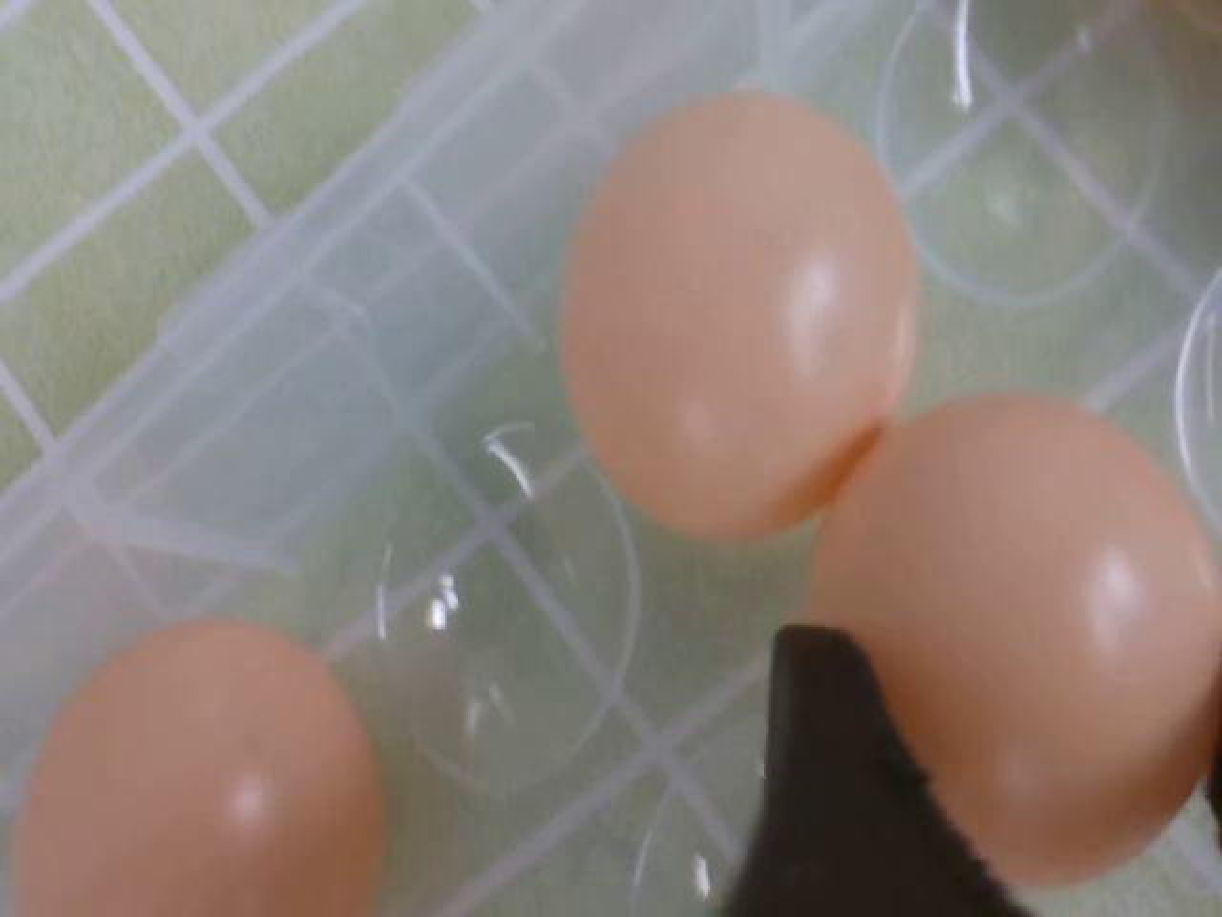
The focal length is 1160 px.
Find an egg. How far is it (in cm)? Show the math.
Position in the image: (1030, 614)
Edges: (904, 424), (1175, 812)
Apparent span = √((1175 − 904)² + (812 − 424)²) = 473 px
True span ≈ 4.7 cm
Depth = focal length × true span ÷ apparent span = 1160 × 4.7 ÷ 473 = 11.5 cm
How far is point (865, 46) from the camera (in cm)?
17.8
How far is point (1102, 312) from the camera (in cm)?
16.8
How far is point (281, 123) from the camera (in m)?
0.190
